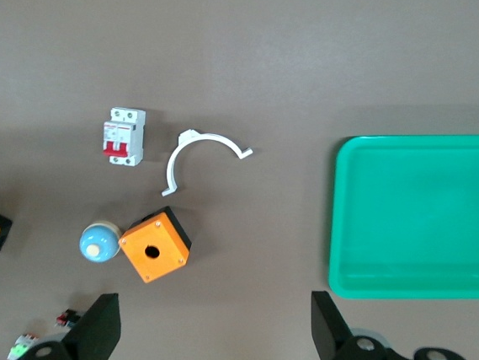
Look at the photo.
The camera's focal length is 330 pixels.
[request] To approach the circuit breaker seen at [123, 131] from its side facing away from the gripper, should you come in from the left or right, in the camera's view?
[reply] left
[request] If the photo were mistakenly rotated 180 degrees and then flipped left-to-right, which side of centre would the circuit breaker be on, left or right?
[reply] left
[request] Relative to the gripper in the camera image, which side does the white curved clip occupy, left or right?
[reply] left
